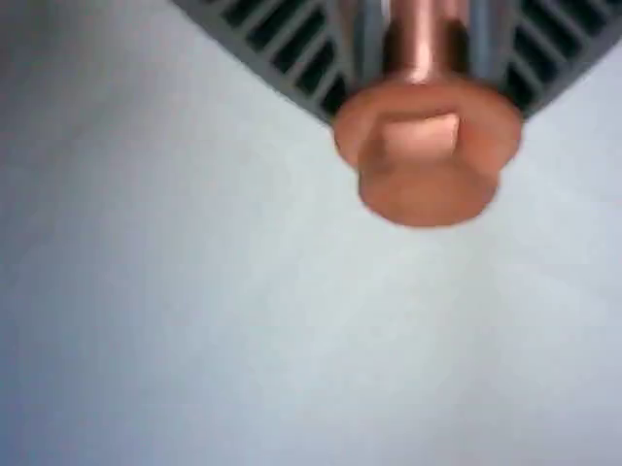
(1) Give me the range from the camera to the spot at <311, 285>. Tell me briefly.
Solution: The distance between the lens and the spot at <311, 285> is 7.3 in.
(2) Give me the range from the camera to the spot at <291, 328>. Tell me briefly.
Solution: The distance between the lens and the spot at <291, 328> is 7.8 in.
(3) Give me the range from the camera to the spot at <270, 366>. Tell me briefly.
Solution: The distance between the lens and the spot at <270, 366> is 8.3 in.
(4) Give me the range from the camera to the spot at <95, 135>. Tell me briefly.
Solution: The distance between the lens and the spot at <95, 135> is 6.2 in.
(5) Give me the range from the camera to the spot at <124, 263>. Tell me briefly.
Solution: The distance between the lens and the spot at <124, 263> is 7.3 in.
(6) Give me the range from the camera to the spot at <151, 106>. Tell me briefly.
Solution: The distance between the lens and the spot at <151, 106> is 5.9 in.
